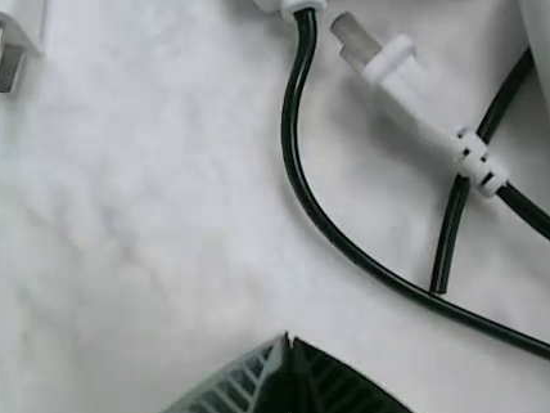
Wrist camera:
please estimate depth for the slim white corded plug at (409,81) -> ~127 millimetres
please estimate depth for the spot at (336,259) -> ~131 millimetres
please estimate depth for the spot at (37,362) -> ~152 millimetres
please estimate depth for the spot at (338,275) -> ~130 millimetres
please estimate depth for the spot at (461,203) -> ~122 millimetres
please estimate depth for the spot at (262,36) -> ~143 millimetres
